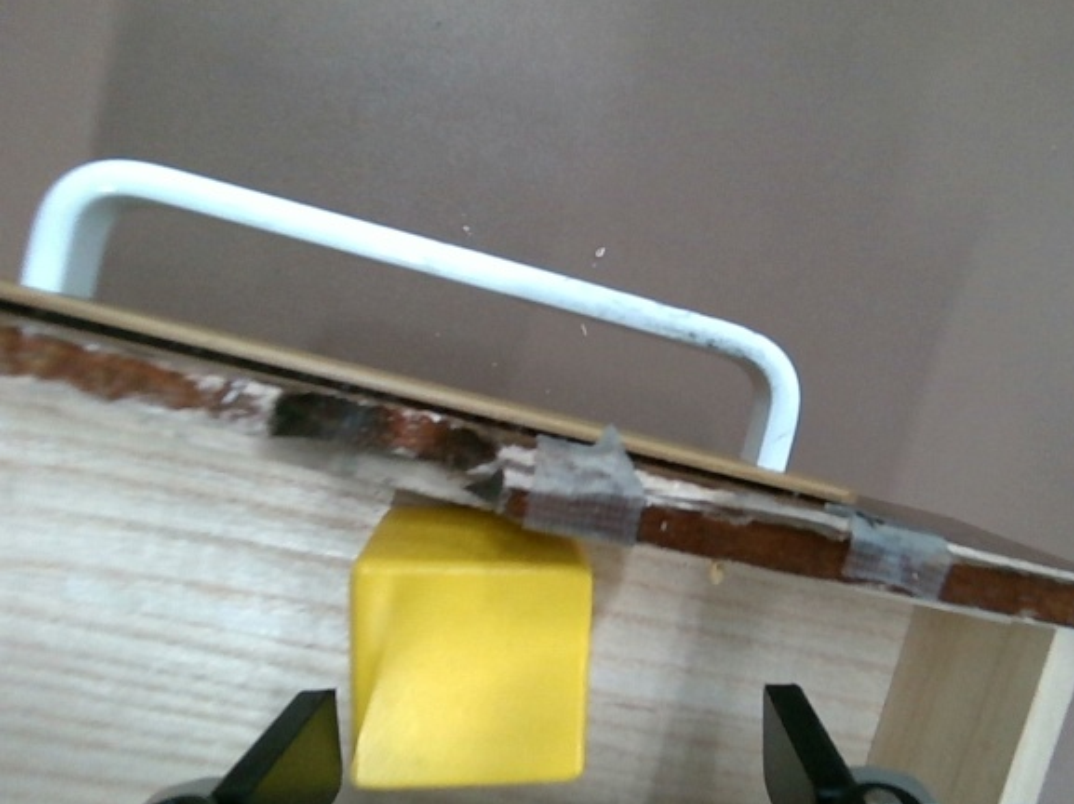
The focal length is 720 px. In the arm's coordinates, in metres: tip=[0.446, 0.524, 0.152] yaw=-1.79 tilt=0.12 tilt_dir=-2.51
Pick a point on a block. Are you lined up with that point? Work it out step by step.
Block: pixel (475, 648)
Where the gripper would land: (552, 700)
Error right in the picture: about -0.015 m
Error up in the picture: about 0.022 m
Picture right, in the arm's axes = (cos(yaw), sin(yaw)) = (cos(-1.79), sin(-1.79)) = (-0.217, -0.976)
Picture up, in the arm's axes = (-sin(yaw), cos(yaw)) = (0.976, -0.217)
Move = error right * picture right + error up * picture up = -0.015 * (-0.217, -0.976) + 0.022 * (0.976, -0.217) = (0.025, 0.010) m
Goal = tip + move = (0.446, 0.524) + (0.025, 0.010) = (0.471, 0.534) m
Length of the move = sqrt(0.025^2 + 0.010^2) = 0.027 m
Lined up (within 0.02 m)? 0.027 >= 0.02, so no
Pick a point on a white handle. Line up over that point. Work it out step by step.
White handle: pixel (430, 259)
Where the gripper would land: (552, 700)
Error right in the picture: about -0.022 m
Error up in the picture: about 0.099 m
Picture right, in the arm's axes = (cos(yaw), sin(yaw)) = (cos(-1.79), sin(-1.79)) = (-0.217, -0.976)
Picture up, in the arm's axes = (-sin(yaw), cos(yaw)) = (0.976, -0.217)
Move = error right * picture right + error up * picture up = -0.022 * (-0.217, -0.976) + 0.099 * (0.976, -0.217) = (0.101, 0.000) m
Goal = tip + move = (0.446, 0.524) + (0.101, 0.000) = (0.547, 0.524) m
Length of the move = sqrt(0.101^2 + 0.000^2) = 0.101 m
Already lined up (within 0.02 m)? 0.101 >= 0.02, so no
